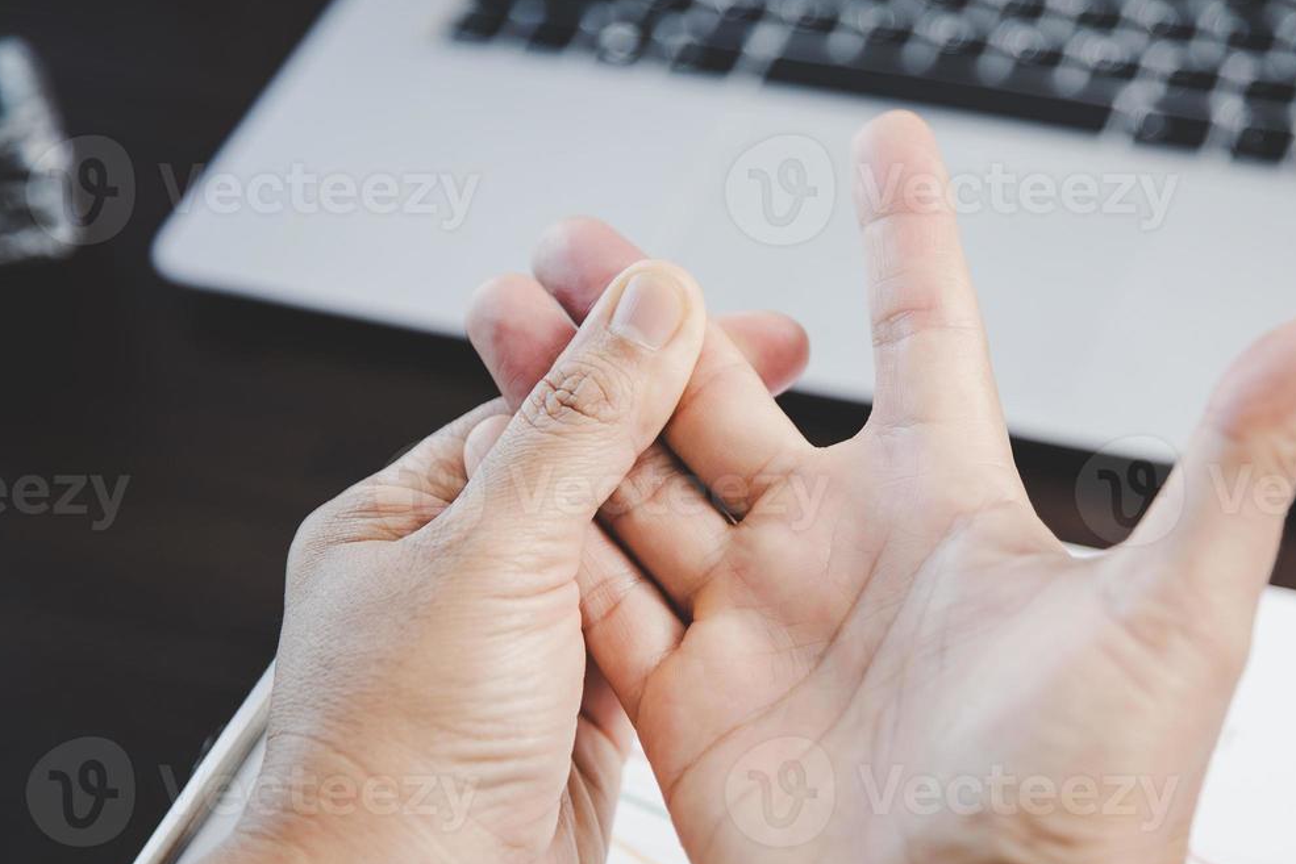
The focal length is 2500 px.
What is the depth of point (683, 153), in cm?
64.9
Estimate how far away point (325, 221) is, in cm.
63.3
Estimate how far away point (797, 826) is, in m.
0.503
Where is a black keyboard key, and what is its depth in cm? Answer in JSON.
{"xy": [940, 84], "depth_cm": 65.1}
